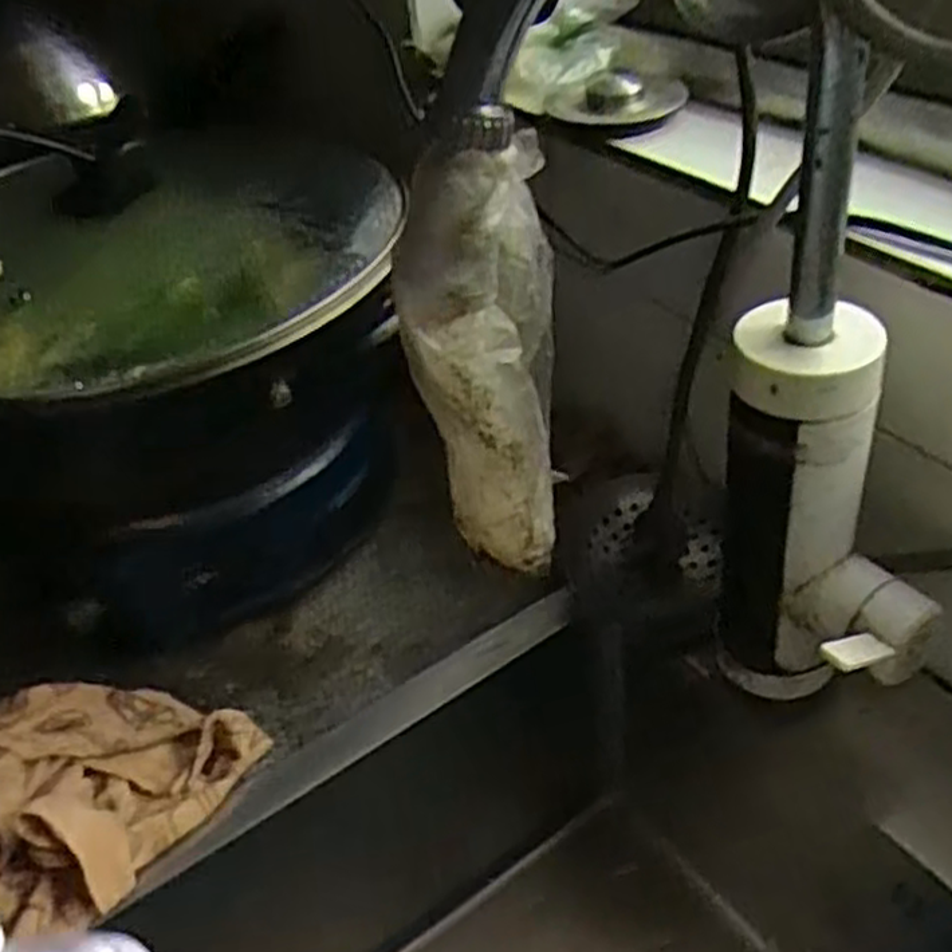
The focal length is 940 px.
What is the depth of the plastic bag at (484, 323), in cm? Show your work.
Endpoints: (518, 131), (524, 573)
Real size ≈ 14.8 cm
Apparent size = sqrt((524 - 518)^2 + (573 - 131)^2) = 442 px
Depth = focal length * real size / apparent size = 940 * 14.8 / 442 = 31.5 cm
